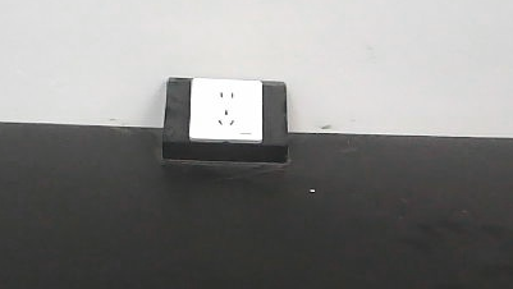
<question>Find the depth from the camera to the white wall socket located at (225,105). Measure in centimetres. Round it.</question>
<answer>76</answer>
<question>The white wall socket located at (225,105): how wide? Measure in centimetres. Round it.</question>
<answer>9</answer>
